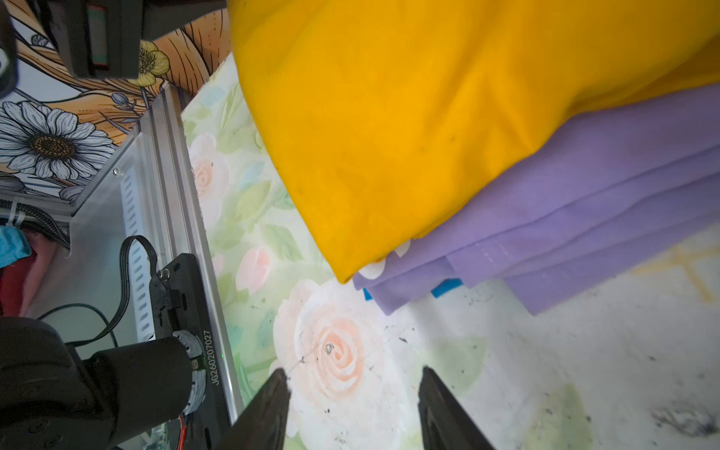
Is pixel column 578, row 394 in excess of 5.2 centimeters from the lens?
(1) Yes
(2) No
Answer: (1) Yes
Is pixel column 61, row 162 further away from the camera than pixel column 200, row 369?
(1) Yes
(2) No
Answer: (1) Yes
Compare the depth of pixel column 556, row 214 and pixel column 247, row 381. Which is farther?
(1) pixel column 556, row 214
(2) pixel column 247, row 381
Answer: (2) pixel column 247, row 381
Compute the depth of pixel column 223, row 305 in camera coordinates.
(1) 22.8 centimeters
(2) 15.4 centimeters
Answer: (1) 22.8 centimeters
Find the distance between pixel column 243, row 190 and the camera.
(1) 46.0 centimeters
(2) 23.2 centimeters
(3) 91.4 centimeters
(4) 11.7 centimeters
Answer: (2) 23.2 centimeters
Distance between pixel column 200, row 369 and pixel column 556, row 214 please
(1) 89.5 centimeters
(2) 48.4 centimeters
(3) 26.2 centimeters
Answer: (3) 26.2 centimeters
